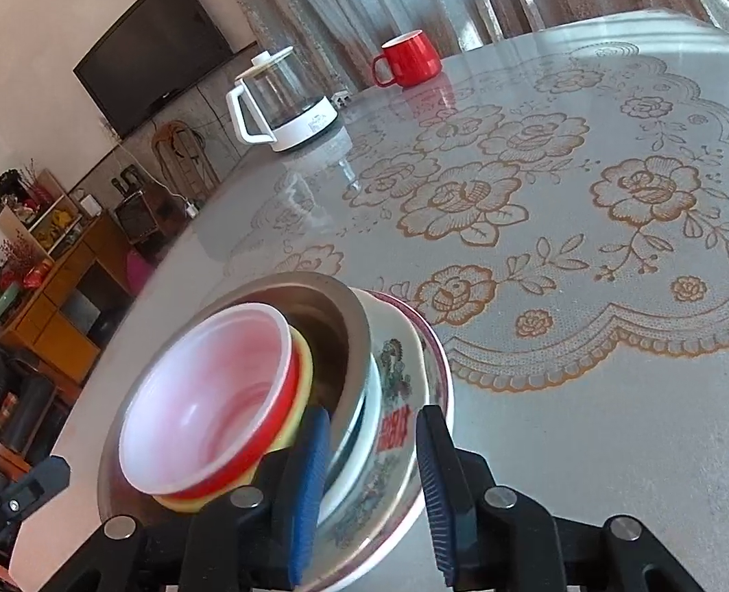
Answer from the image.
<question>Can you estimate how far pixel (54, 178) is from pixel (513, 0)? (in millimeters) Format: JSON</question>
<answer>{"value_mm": 3218}</answer>
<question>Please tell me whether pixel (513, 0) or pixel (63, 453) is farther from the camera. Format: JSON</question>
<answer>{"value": "pixel (513, 0)"}</answer>
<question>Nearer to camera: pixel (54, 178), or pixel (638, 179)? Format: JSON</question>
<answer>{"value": "pixel (638, 179)"}</answer>
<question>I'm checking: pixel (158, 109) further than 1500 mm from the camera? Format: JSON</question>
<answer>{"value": true}</answer>
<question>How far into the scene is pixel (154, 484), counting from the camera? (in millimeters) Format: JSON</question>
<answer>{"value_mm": 164}</answer>
